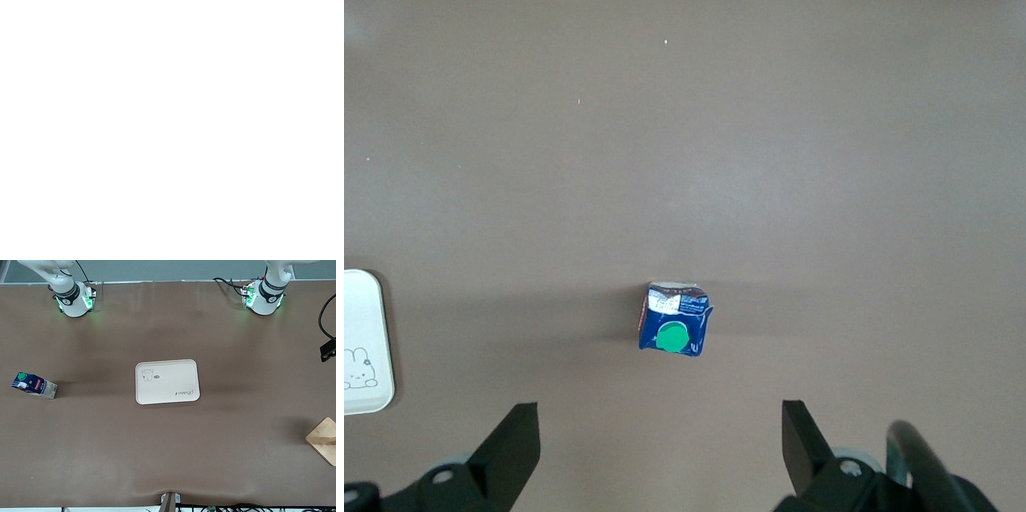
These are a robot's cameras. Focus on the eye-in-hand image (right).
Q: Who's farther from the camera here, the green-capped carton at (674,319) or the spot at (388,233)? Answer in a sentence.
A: I think the spot at (388,233).
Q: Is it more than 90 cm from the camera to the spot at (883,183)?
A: no
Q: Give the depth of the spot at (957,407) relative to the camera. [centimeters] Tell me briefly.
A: Approximately 66.2 cm.
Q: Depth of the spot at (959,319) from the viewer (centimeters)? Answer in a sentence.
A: That's 65.2 cm.
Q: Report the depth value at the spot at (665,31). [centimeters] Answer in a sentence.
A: That's 61.0 cm.
